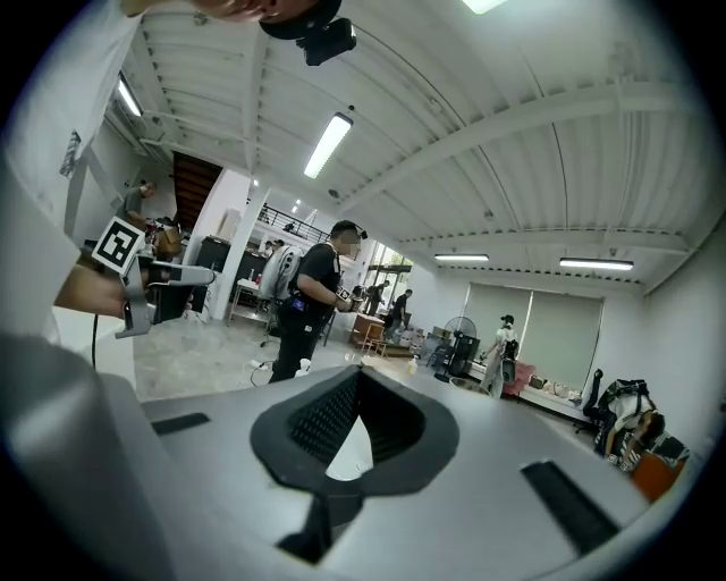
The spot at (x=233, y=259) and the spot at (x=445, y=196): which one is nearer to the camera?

the spot at (x=445, y=196)

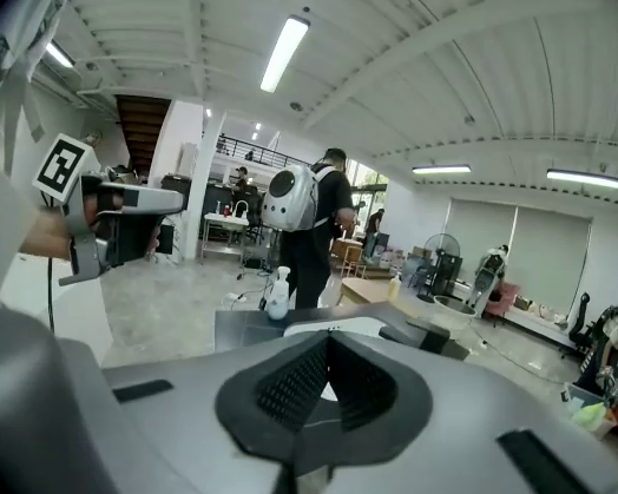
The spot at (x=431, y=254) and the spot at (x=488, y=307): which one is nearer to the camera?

the spot at (x=488, y=307)

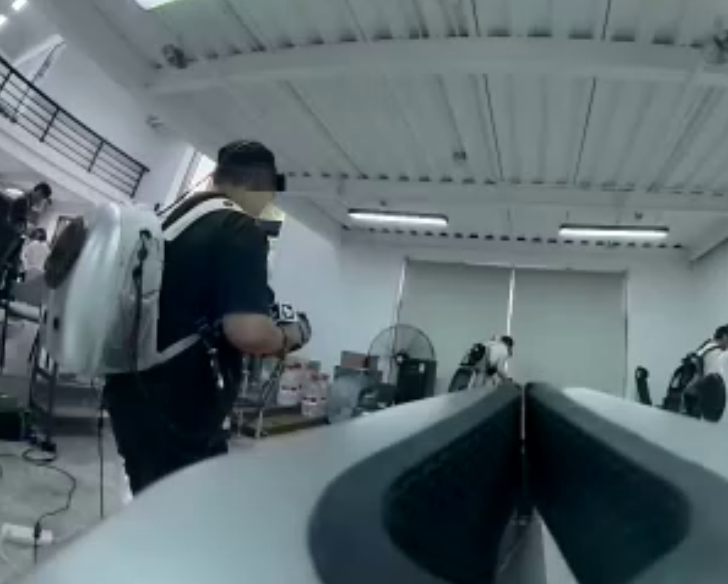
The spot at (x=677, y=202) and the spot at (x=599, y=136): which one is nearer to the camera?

the spot at (x=599, y=136)

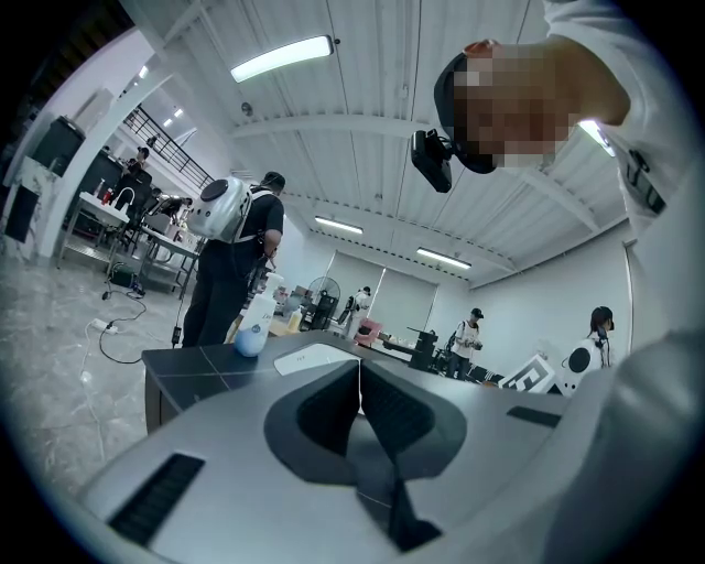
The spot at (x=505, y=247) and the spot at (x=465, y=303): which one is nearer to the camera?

the spot at (x=505, y=247)

